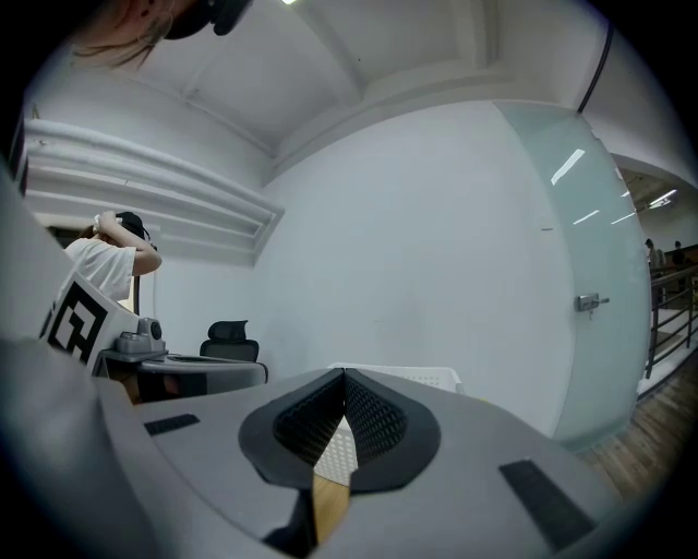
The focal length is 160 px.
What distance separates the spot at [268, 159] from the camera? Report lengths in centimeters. about 171.0cm
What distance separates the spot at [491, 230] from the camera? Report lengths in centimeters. about 69.3cm
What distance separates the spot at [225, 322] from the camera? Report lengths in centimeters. about 105.9cm
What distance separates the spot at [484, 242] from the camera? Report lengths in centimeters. about 71.3cm
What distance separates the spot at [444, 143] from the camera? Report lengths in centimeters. about 78.5cm
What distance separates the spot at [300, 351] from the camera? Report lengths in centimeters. about 126.5cm
